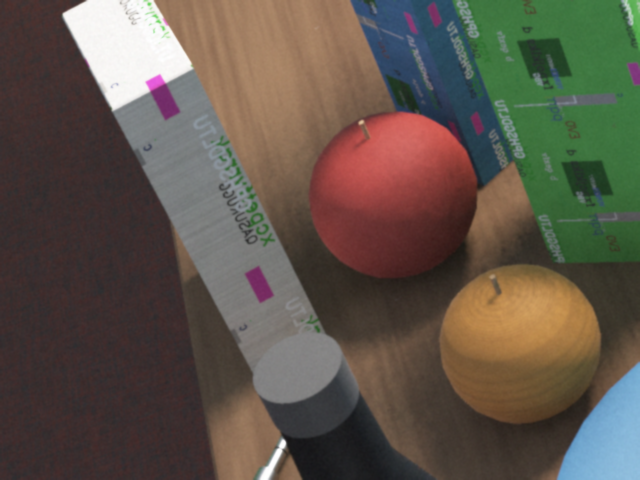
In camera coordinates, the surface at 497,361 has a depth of 35.5 inches.
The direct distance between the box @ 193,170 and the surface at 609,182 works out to 7.4 inches.
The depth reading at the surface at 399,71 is 41.4 inches.
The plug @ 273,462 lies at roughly 38.1 inches from the camera.
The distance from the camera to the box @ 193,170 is 37.4 inches.
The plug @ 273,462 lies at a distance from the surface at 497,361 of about 5.0 inches.
